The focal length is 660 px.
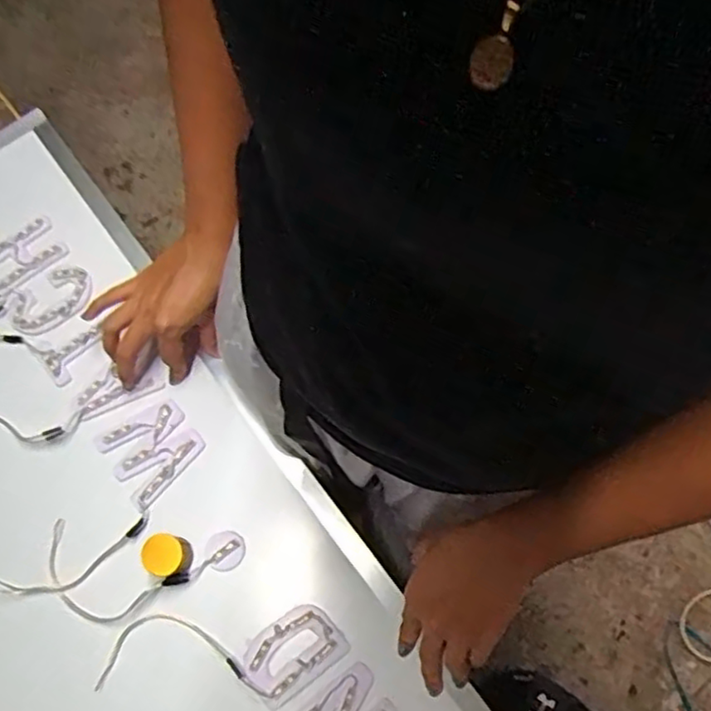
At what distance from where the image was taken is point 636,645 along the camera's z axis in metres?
1.26

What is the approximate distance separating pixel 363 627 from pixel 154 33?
1.71m

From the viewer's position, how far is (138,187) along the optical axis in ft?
5.17

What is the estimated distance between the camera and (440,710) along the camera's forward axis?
525 mm

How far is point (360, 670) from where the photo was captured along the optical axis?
1.745ft

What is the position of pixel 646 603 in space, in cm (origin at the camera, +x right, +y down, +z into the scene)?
(55.6, 47.7, 128.3)

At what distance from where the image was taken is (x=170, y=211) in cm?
158.6

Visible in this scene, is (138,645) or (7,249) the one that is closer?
(138,645)

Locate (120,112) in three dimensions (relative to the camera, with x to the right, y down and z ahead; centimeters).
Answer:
(-60.4, -62.2, 168.8)

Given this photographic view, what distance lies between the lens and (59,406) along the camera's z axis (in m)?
0.79

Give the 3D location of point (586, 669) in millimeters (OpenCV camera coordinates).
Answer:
(426, 583, 1230)

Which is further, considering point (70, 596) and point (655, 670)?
point (655, 670)

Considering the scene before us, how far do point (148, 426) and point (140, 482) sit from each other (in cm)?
5.1

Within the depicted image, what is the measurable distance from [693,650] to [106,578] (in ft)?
3.85

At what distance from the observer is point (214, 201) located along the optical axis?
532mm

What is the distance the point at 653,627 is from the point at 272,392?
1.12 meters

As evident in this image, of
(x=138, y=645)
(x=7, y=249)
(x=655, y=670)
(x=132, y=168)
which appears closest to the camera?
(x=138, y=645)

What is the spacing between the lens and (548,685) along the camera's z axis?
1.20 m

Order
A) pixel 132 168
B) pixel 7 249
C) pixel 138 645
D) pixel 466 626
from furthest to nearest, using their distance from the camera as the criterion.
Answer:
pixel 132 168 > pixel 7 249 > pixel 138 645 > pixel 466 626

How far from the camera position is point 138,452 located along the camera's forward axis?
0.59 meters

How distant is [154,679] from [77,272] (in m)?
0.38

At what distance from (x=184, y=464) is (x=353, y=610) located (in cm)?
19.5
